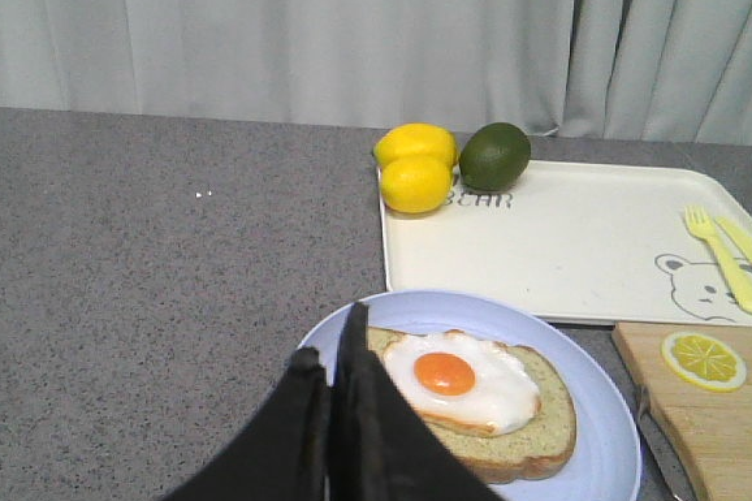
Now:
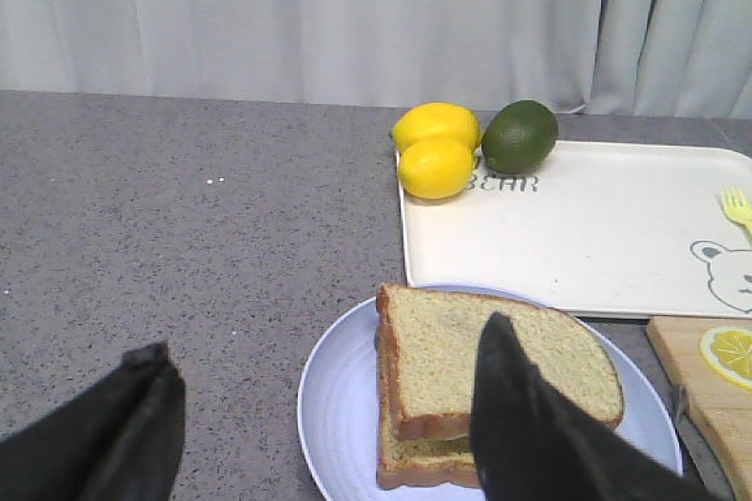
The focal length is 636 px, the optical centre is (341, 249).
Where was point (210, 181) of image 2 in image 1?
[198, 195]
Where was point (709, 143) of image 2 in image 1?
[675, 165]
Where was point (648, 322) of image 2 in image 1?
[613, 327]
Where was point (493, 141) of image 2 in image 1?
[470, 160]
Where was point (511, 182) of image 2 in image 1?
[487, 199]
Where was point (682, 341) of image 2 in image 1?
[644, 345]
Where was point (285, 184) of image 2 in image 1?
[271, 198]
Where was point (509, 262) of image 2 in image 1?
[484, 272]
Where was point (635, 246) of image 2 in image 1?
[603, 259]
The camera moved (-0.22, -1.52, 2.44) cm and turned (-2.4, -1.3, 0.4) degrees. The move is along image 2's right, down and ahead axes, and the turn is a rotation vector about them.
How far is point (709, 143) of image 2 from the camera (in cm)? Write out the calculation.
Match in image 1: (675, 165)
Lens distortion: small
Without the rotation = (675, 165) rotated by (2.4, 1.3, -0.4) degrees = (695, 134)
Parallax in x = 695 − 709 = -14 px
Pixels from centre = 695 − 341 = 354 px
Depth = (focal length × move right − pixels from centre × move ahead) / parallax = (636 × (-0.22) − 354 × 2.44) / (-14) = (-139.92 − 863.76) / (-14) = -1003.68 / (-14) = 71.7 cm
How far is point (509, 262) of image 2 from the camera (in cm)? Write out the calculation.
Match in image 1: (484, 272)
Lens distortion: small
Without the rotation = (484, 272) rotated by (2.4, 1.3, -0.4) degrees = (499, 244)
Parallax in y = 244 − 262 = -18 px
Pixels from centre = 244 − 249 = -5 px
Depth = (focal length × move down − pixels from centre × move ahead) / parallax = (636 × (-1.52) − (-5) × 2.44) / (-18) = (-966.72 − (-12.2)) / (-18) = -954.52 / (-18) = 53.0 cm
